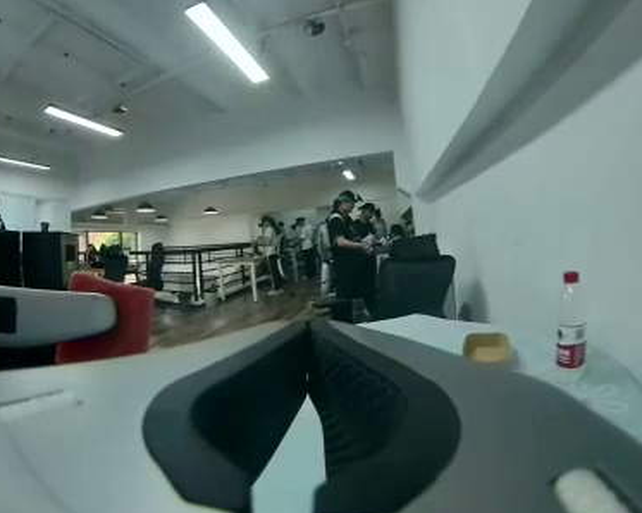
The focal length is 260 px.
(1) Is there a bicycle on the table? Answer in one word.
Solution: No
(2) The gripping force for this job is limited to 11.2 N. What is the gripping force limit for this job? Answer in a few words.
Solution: 11.2 N
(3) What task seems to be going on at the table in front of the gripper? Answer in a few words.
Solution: Tabletop object handling with a gripper
(4) Depth reading at the spot at (487,348)? Round it.
Solution: Approximately 0.7 metres.
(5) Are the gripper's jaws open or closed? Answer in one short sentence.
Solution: The gripper's jaws are closed at the tips.
